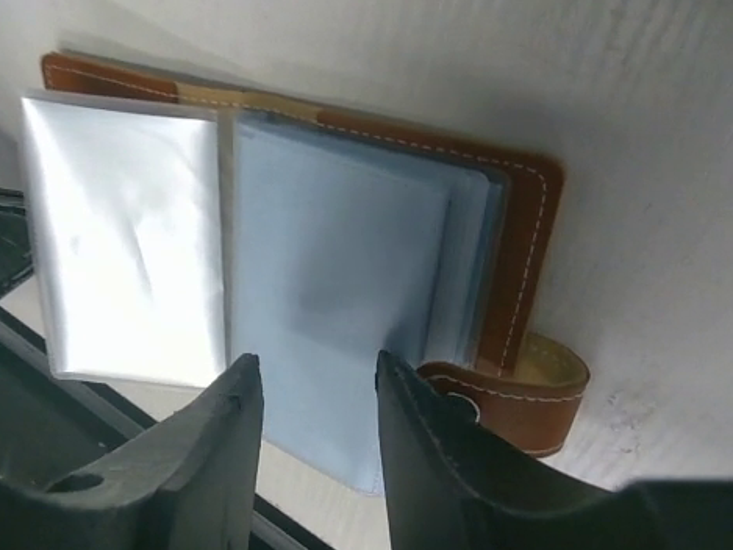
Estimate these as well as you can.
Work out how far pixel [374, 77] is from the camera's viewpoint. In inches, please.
About 6.2 in.

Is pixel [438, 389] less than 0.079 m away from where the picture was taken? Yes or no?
no

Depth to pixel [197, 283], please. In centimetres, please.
I'd say 17.8 cm.

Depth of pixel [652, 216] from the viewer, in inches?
Looks like 5.5 in.

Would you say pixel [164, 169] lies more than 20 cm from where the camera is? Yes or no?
no

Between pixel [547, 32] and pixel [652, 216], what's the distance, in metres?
I'd say 0.047 m.

